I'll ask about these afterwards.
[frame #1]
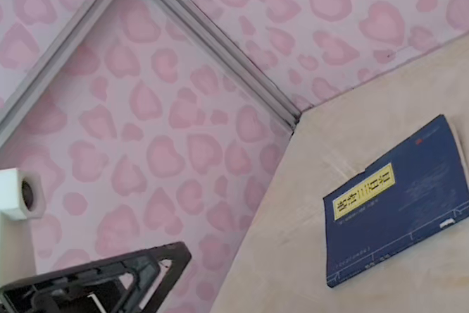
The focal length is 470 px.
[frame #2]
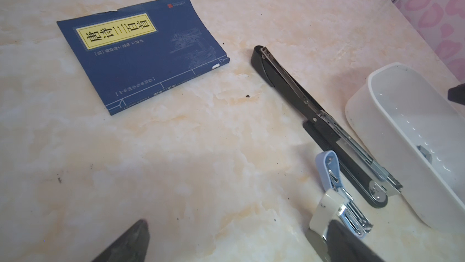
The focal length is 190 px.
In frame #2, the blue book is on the left.
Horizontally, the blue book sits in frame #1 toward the right.
